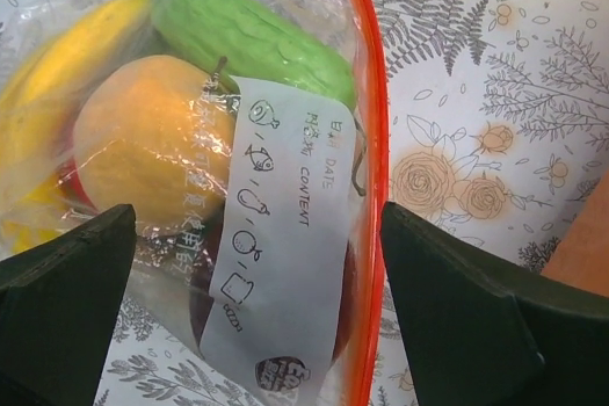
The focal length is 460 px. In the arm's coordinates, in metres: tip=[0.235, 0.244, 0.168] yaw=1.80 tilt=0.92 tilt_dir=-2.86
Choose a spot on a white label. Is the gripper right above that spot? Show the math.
White label: pixel (275, 288)
Where the gripper would land: (261, 211)
Gap right in the picture: about 0.006 m
Gap up in the picture: about -0.028 m
Picture right, in the arm's axes = (cos(yaw), sin(yaw)) = (cos(1.80), sin(1.80)) = (-0.227, 0.974)
Picture up, in the arm's axes = (-sin(yaw), cos(yaw)) = (-0.974, -0.227)
Move = gap right * picture right + gap up * picture up = 0.006 * (-0.227, 0.974) + (-0.028) * (-0.974, -0.227) = (0.026, 0.012) m
Target = tip + move = (0.235, 0.244) + (0.026, 0.012) = (0.261, 0.256) m
Distance to move = sqrt(0.026^2 + 0.012^2) = 0.029 m
Lined up (within 0.02 m)? 0.029 >= 0.02, so no
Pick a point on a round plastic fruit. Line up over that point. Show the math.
Round plastic fruit: pixel (151, 137)
Where the gripper would land: (261, 211)
Gap right in the picture: about -0.042 m
Gap up in the picture: about 0.027 m
Picture right, in the arm's axes = (cos(yaw), sin(yaw)) = (cos(1.80), sin(1.80)) = (-0.227, 0.974)
Picture up, in the arm's axes = (-sin(yaw), cos(yaw)) = (-0.974, -0.227)
Move = gap right * picture right + gap up * picture up = -0.042 * (-0.227, 0.974) + 0.027 * (-0.974, -0.227) = (-0.017, -0.047) m
Target = tip + move = (0.235, 0.244) + (-0.017, -0.047) = (0.218, 0.197) m
Distance to move = sqrt((-0.017)^2 + (-0.047)^2) = 0.050 m
Already lined up (within 0.02 m)? 0.050 >= 0.02, so no
